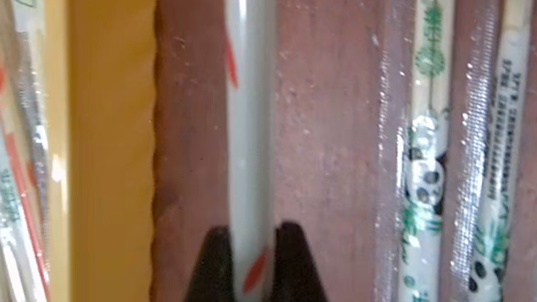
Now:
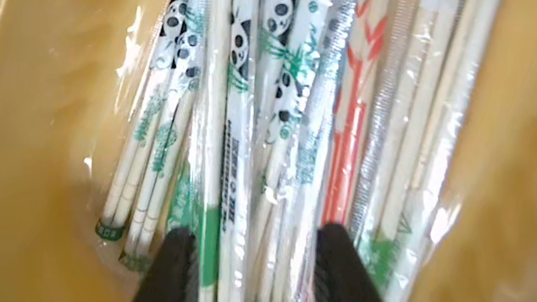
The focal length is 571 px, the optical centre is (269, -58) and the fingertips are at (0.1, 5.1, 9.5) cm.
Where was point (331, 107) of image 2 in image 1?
[4, 145]
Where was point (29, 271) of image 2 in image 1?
out of view
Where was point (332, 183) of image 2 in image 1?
[24, 209]
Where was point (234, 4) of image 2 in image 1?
out of view
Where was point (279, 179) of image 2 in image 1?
out of view
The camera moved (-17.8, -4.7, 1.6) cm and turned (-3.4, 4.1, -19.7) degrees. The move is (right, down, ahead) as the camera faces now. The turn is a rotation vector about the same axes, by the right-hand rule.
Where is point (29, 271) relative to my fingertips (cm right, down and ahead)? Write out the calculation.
In image 1: out of view, so can't triangulate
Depth ≈ 19.9 cm
Right of the camera ≈ -8.4 cm
Down from the camera ≈ 10.8 cm
From the fingertips = (right, down, depth) − fingertips = (-8.4, 10.8, 19.9) − (0.1, 5.1, 9.5) = (-8.5, 5.7, 10.4) cm
Between the fingers? no
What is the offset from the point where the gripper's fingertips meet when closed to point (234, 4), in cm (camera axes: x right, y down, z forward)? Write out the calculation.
In image 1: out of view, so can't triangulate
Depth ≈ 18.0 cm
Right of the camera ≈ -1.1 cm
Down from the camera ≈ 1.8 cm
From the fingertips = (right, down, depth) − fingertips = (-1.1, 1.8, 18.0) − (0.1, 5.1, 9.5) = (-1.2, -3.3, 8.5) cm
Between the fingers? no
